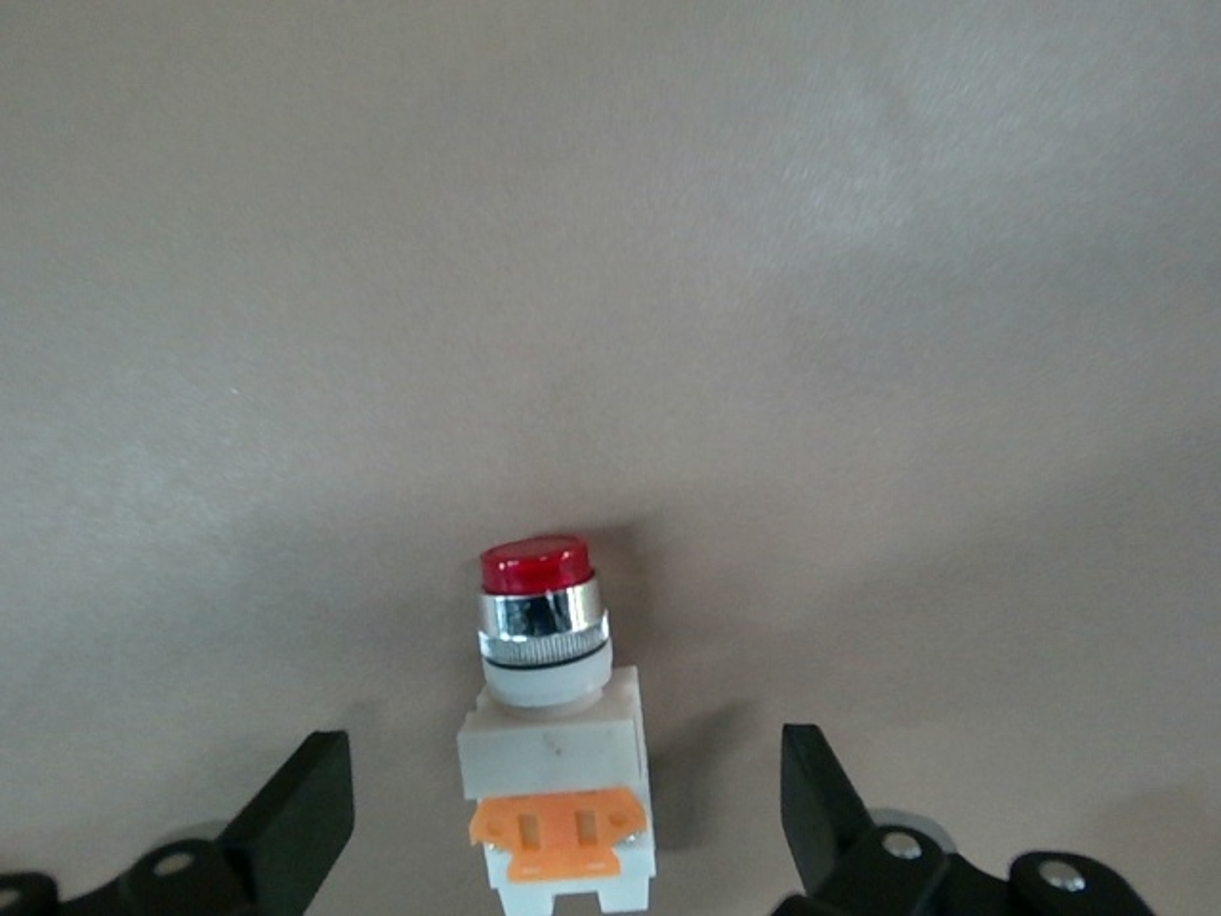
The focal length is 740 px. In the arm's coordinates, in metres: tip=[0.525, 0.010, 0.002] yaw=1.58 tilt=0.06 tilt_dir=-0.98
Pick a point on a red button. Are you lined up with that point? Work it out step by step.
Red button: at (540, 563)
Spot straight below the gripper: (570, 745)
Gap right in the image ≈ -0.004 m
Gap up in the image ≈ 0.043 m
Image right, in the arm's axes = (cos(yaw), sin(yaw)) = (cos(1.58), sin(1.58)) = (-0.009, 1.000)
Image up, in the arm's axes = (-sin(yaw), cos(yaw)) = (-1.000, -0.009)
Move = gap right * image right + gap up * image up = -0.004 * (-0.009, 1.000) + 0.043 * (-1.000, -0.009) = (-0.043, -0.004) m
Goal = tip + move = (0.525, 0.010) + (-0.043, -0.004) = (0.482, 0.006) m
Distance to move = sqrt((-0.043)^2 + (-0.004)^2) = 0.043 m
Lined up (within 0.02 m)? 0.043 >= 0.02, so no
